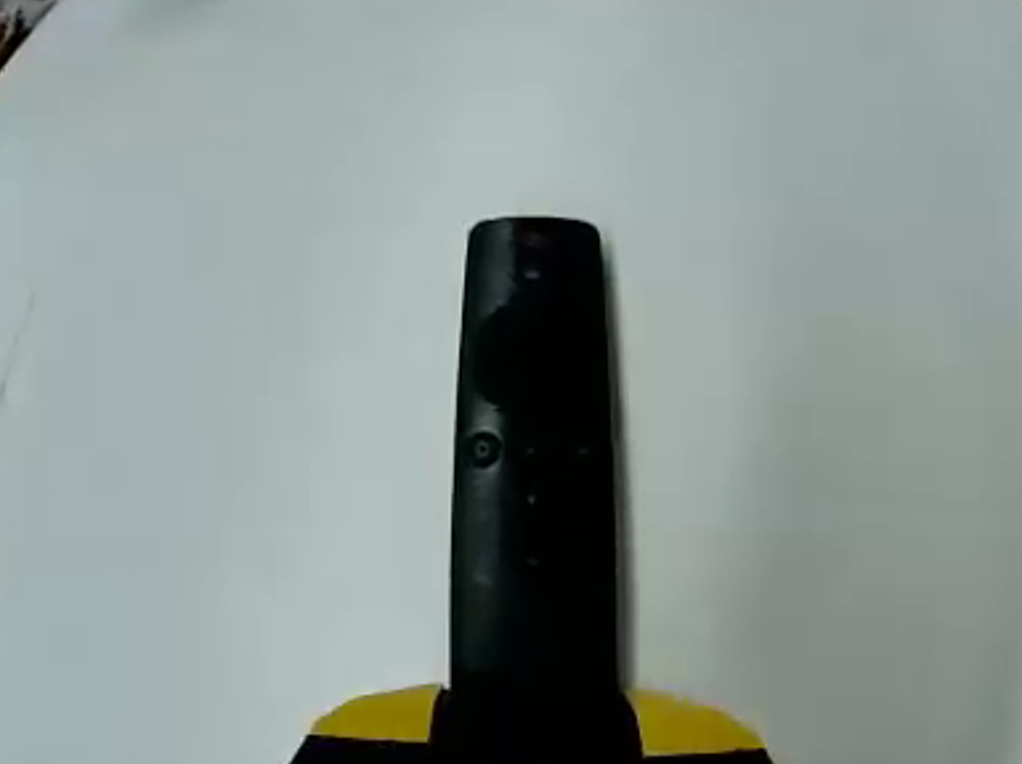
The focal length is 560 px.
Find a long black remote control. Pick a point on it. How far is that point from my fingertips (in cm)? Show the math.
Where the fingertips would meet: at (529, 626), depth ≈ 12.4 cm
Long black remote control: at (540, 725), depth ≈ 10.5 cm
Ahead = object depth − fingertip depth = 10.5 − 12.4 = -1.9 cm
Right of the fingertips ≈ 0.3 cm
Down from the fingertips ≈ 1.6 cm
Straight-line distance = √(ahead² + right² + down²) = √((-1.9)² + 0.3² + 1.6²) = 2.5 cm
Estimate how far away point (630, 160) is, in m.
0.17
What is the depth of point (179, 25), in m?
0.27
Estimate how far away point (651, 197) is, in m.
0.17
